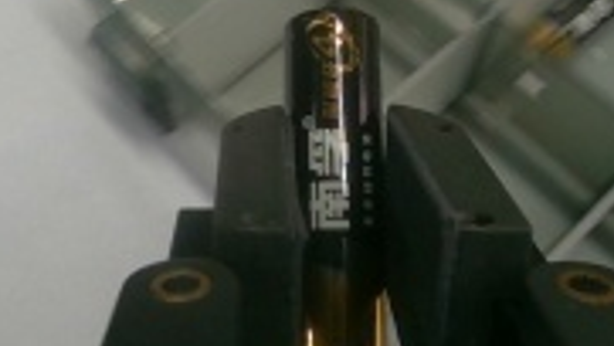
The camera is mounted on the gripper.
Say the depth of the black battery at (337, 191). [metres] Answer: 0.095
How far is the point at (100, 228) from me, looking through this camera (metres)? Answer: 0.200
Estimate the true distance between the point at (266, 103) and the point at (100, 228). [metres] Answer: 0.058
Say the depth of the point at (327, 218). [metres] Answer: 0.094
